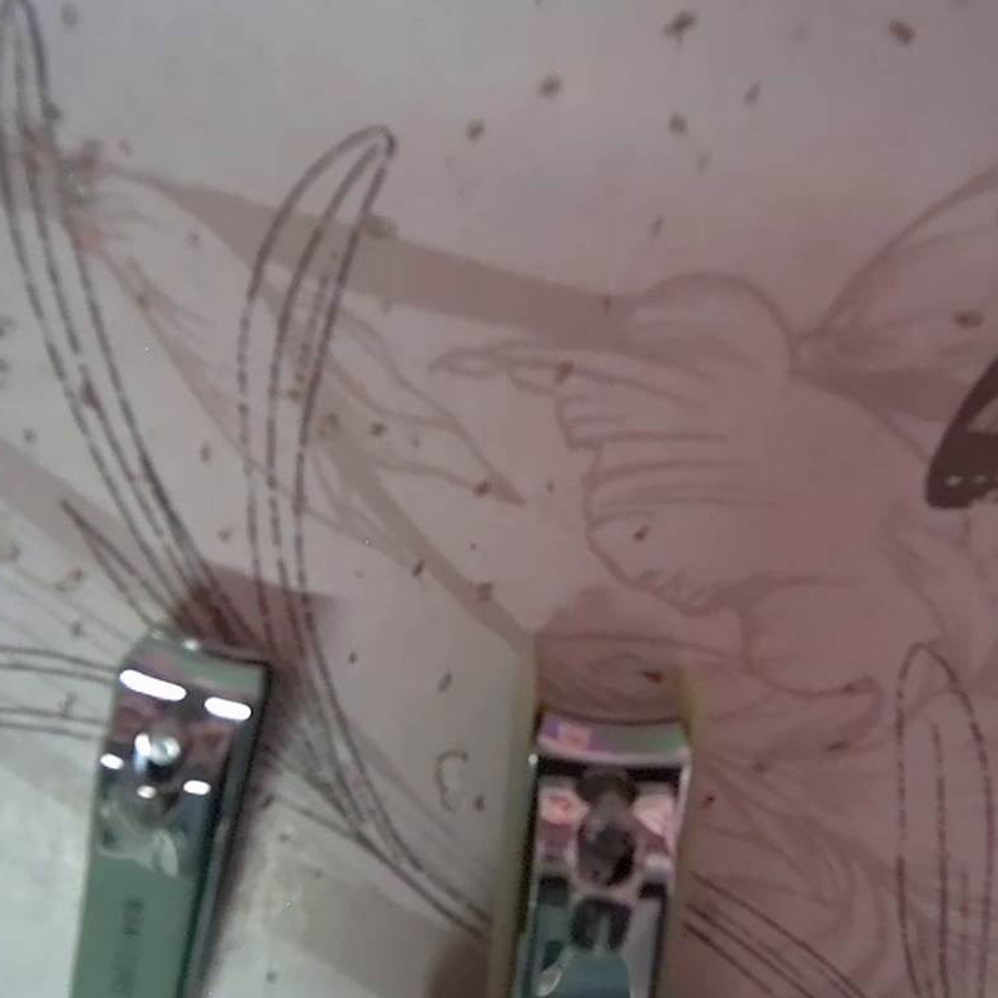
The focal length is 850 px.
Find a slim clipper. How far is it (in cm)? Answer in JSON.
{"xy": [183, 721], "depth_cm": 7.8}
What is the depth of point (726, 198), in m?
0.08
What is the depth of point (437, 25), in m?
0.07
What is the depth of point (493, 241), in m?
0.08
